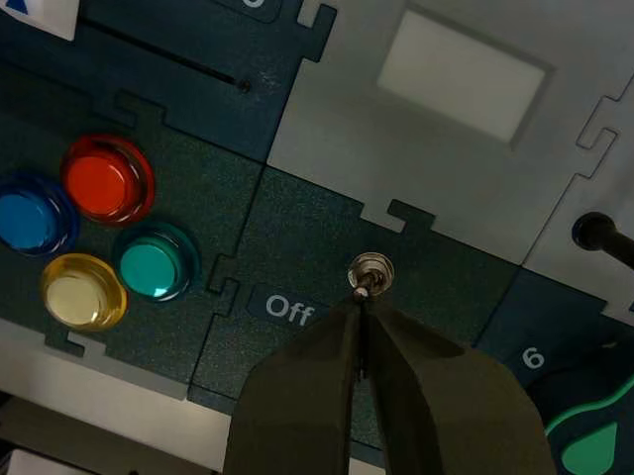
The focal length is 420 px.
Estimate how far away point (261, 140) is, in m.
0.138
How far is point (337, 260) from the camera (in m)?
0.150
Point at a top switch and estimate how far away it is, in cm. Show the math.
Location: (369, 272)
Opposite edges: (347, 274), (393, 274)
Size in pixels = 393 − 347 = 46 px
Actual size ≈ 1.6 cm
Distance = focal length × actual size / size in pixels = 420 × 1.6 / 46 = 14.6 cm
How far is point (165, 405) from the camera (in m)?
0.273
